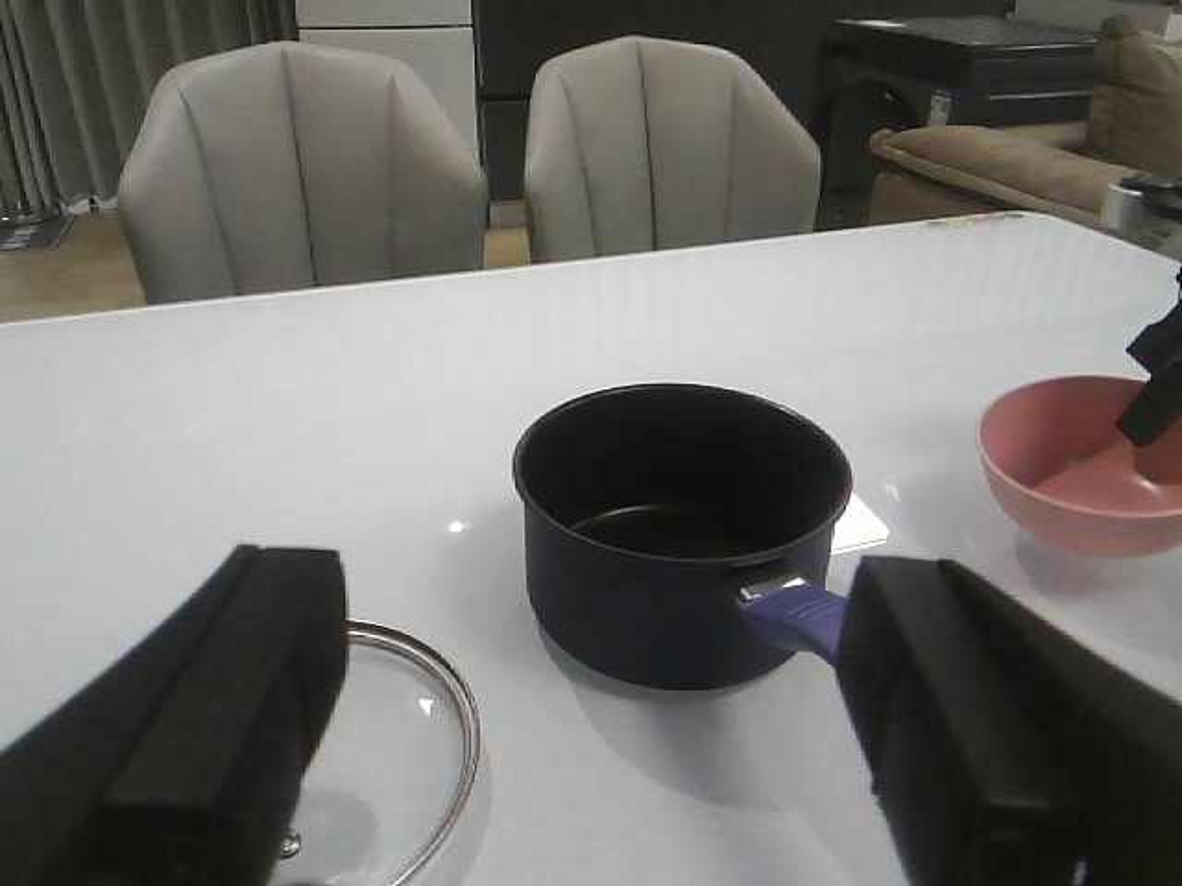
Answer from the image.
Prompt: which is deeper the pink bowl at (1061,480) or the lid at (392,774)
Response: the pink bowl

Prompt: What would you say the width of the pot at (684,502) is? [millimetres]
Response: around 145 mm

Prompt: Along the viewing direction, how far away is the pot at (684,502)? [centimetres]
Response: around 55.0 cm

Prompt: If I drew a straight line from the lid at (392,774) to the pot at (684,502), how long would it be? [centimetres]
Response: around 23.1 cm

